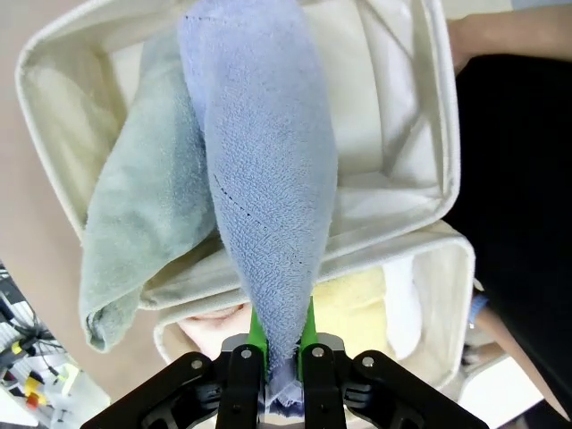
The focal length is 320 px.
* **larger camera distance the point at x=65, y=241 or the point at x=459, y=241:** point at x=65, y=241
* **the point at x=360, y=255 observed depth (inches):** 9
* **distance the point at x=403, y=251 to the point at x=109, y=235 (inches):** 8
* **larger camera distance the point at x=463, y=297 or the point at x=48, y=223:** point at x=48, y=223
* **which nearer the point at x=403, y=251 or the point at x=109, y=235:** point at x=109, y=235
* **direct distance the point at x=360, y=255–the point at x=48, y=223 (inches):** 14
